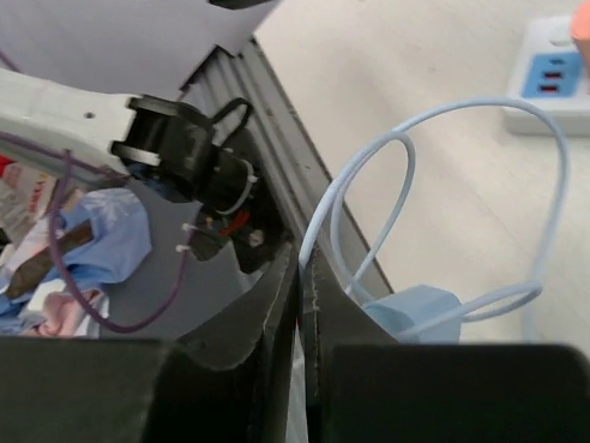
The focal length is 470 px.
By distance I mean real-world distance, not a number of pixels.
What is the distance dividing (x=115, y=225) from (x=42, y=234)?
196 millimetres

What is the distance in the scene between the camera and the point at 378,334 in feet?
0.27

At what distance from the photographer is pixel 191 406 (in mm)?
41

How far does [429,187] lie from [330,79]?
0.21 metres

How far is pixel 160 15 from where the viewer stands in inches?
26.71

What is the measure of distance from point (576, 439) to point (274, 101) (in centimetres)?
58.5

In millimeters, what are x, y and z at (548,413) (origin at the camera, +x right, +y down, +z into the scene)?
(17, 13, 30)

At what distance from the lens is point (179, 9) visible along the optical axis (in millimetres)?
681

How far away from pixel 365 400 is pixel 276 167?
504mm

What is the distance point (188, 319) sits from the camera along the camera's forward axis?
53.4 centimetres

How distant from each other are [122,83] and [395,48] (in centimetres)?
46.1

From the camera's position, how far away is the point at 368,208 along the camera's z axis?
40.8cm

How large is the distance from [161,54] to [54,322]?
1.364 ft

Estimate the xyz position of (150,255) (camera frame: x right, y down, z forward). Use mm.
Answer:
(-194, 45, 648)

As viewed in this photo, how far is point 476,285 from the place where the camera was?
0.31 meters

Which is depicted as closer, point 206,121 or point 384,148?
point 384,148

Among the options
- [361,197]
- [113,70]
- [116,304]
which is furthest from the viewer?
[113,70]

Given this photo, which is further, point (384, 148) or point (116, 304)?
point (116, 304)

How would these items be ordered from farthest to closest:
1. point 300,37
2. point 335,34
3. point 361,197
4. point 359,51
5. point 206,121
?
point 300,37 > point 335,34 > point 359,51 > point 206,121 > point 361,197

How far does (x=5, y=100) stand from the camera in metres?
0.43

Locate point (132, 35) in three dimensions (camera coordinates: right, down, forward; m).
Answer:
(-0.236, -0.272, 0.688)

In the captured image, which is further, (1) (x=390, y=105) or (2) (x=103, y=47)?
(2) (x=103, y=47)

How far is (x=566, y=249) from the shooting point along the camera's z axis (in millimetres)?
280
